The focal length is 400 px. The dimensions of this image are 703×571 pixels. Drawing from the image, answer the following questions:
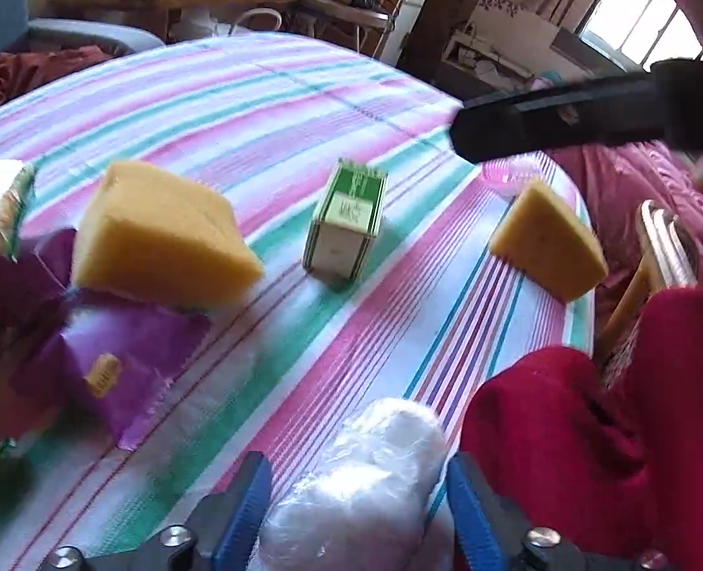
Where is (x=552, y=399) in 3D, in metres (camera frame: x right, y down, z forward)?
(0.063, 0.033, 0.107)

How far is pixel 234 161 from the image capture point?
0.815 ft

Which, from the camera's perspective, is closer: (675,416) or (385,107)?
(675,416)

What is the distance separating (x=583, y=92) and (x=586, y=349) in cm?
19.8

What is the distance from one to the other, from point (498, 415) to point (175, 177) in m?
0.154

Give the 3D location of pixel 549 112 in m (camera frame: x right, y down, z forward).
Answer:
(0.052, -0.049, 0.090)

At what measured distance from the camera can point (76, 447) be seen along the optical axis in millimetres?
106

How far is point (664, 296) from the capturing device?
103 mm

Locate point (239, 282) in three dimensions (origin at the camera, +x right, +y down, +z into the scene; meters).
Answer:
(-0.041, -0.002, 0.140)

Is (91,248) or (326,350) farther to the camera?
(326,350)

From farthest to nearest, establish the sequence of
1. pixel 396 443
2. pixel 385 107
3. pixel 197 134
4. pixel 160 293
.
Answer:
pixel 385 107, pixel 197 134, pixel 160 293, pixel 396 443

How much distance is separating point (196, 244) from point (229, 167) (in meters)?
0.135

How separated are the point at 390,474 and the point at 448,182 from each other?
26.9cm

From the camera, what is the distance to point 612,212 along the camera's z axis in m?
0.723

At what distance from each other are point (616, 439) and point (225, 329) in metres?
0.152

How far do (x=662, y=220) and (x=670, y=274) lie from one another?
0.068 metres

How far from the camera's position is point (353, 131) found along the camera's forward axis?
0.331m

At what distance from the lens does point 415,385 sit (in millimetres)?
166

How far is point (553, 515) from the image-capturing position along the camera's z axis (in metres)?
0.081

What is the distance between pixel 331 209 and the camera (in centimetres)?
18.4

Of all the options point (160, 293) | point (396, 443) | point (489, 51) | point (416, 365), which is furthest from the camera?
point (489, 51)

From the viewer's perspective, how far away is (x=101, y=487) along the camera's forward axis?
100mm

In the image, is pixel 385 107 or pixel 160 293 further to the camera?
pixel 385 107
